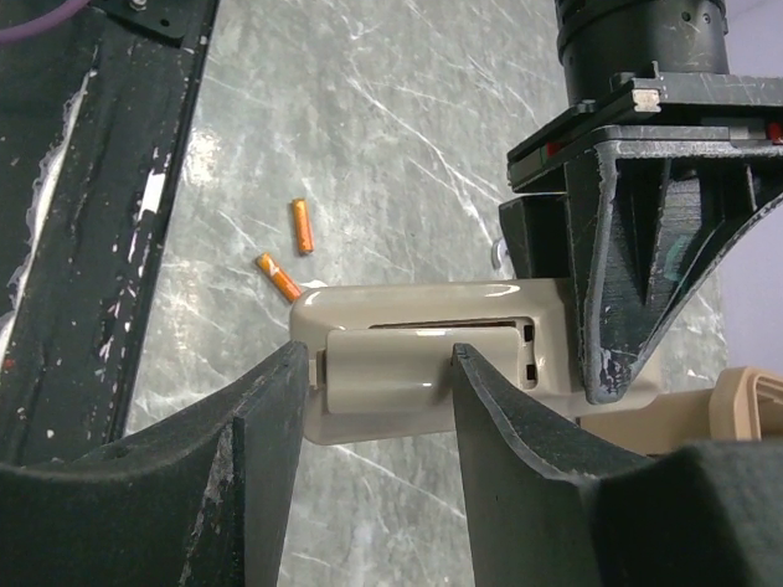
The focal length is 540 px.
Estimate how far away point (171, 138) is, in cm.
38.4
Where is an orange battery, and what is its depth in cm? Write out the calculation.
Position in the image: (302, 224)
Edges: (299, 198), (306, 254)
Apparent size = sqrt((306 - 299)**2 + (254 - 198)**2) = 56 px
True size ~ 4.4 cm
Depth = focal length * true size / apparent size = 540 * 4.4 / 56 = 42.4 cm
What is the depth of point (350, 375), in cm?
15.7
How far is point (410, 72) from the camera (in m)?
0.523
